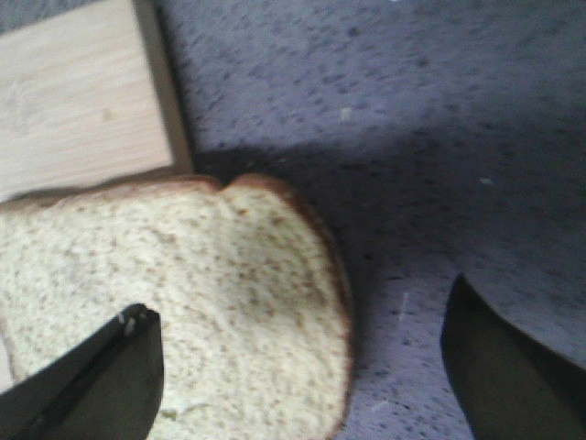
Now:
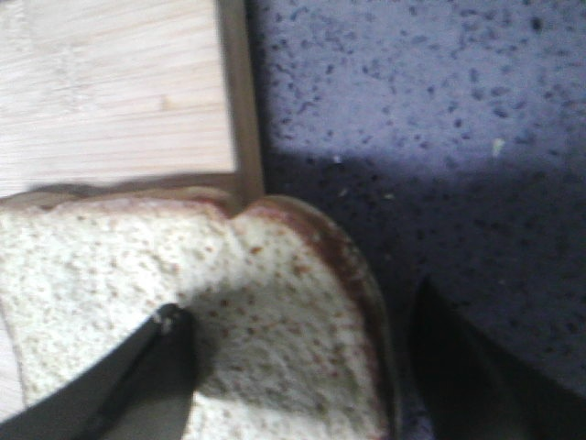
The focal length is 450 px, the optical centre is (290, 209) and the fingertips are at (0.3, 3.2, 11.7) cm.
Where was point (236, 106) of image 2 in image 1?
[166, 109]
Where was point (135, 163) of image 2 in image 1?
[85, 166]
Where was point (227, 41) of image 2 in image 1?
[153, 64]
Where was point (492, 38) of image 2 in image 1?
[328, 43]
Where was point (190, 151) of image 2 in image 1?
[132, 149]
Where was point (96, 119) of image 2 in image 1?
[46, 136]
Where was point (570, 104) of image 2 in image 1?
[381, 79]
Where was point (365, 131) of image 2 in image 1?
[258, 116]
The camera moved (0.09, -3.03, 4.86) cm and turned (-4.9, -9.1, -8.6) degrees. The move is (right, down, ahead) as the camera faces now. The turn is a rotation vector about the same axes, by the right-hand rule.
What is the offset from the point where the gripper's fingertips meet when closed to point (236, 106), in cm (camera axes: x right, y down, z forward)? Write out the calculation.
In image 1: (166, 109)
Lens distortion: small
With the camera's turn undone = (166, 109) rotated by (4.9, 9.1, 8.6) degrees = (257, 59)
Parallax in y = 59 - 106 = -47 px
Pixels from centre = 59 - 209 = -150 px
Depth = (focal length * move down - pixels from centre * move ahead) / parallax = (450 * (-3.03) - (-150) * 4.86) / (-47) = (-1363.5 - (-729)) / (-47) = -634.5 / (-47) = 13.5 cm
Right of the camera = (x - centre x) * depth / focal length = (236 - 290) * 13.5 / 450 = -1.6 cm
Down from the camera = (y - centre y) * depth / focal length = (106 - 209) * 13.5 / 450 = -3.1 cm
Offset = (right, down, depth) - fingertips = (-1.6, -3.1, 13.5) - (0.3, 3.2, 11.7) = (-1.9, -6.3, 1.8) cm
Is that point where the fingertips would close? no
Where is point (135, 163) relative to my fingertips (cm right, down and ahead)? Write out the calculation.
In image 1: (85, 166)
Lens distortion: small
With the camera's turn undone = (85, 166) rotated by (4.9, 9.1, 8.6) degrees = (175, 106)
Parallax in y = 106 - 163 = -57 px
Pixels from centre = 106 - 209 = -103 px
Depth = (focal length * move down - pixels from centre * move ahead) / parallax = (450 * (-3.03) - (-103) * 4.86) / (-57) = (-1363.5 - (-500.58)) / (-57) = -862.92 / (-57) = 15.1 cm
Right of the camera = (x - centre x) * depth / focal length = (135 - 290) * 15.1 / 450 = -5.2 cm
Down from the camera = (y - centre y) * depth / focal length = (163 - 209) * 15.1 / 450 = -1.5 cm
Offset = (right, down, depth) - fingertips = (-5.2, -1.5, 15.1) - (0.3, 3.2, 11.7) = (-5.5, -4.7, 3.4) cm
Is that point where the fingertips would close? no
